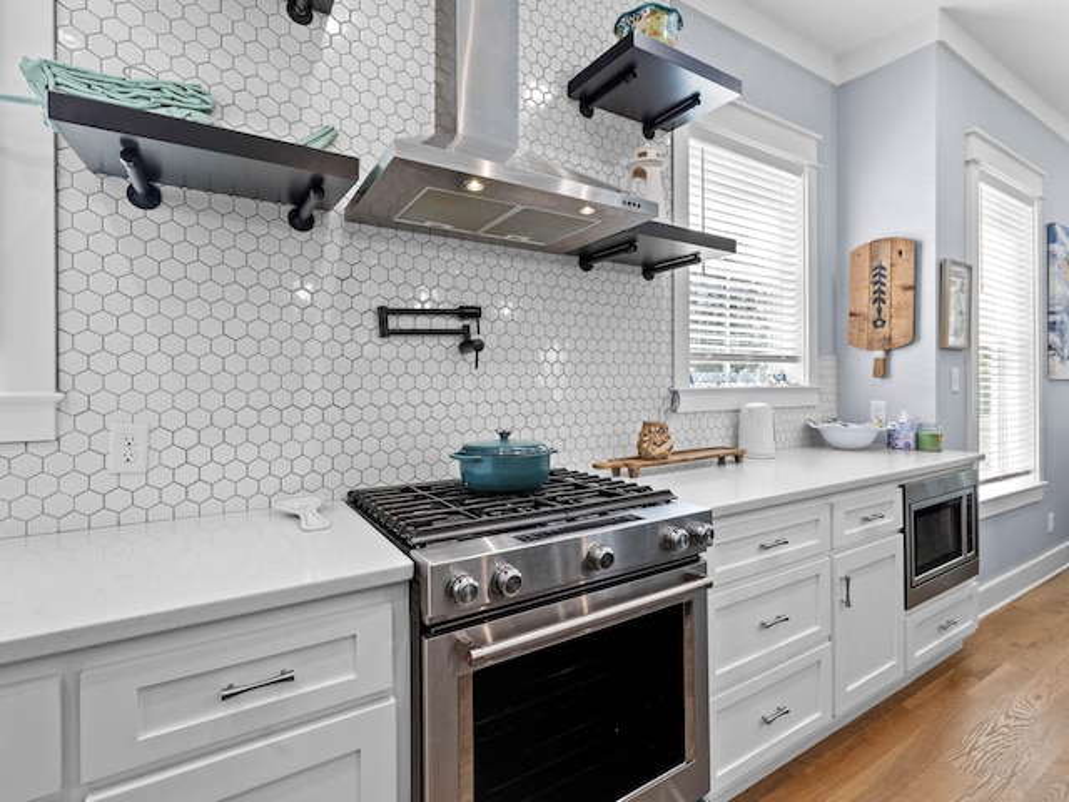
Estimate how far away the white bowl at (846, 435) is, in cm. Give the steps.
Edges: (808, 427), (885, 430)
True size ~ 36.5 cm
Apparent size = sqrt((885 - 808)**2 + (430 - 427)**2) = 77 px
Focal length ~ 610 px
Distance from the camera = focal length * true size / apparent size = 610 * 36.5 / 77 = 289.2 cm
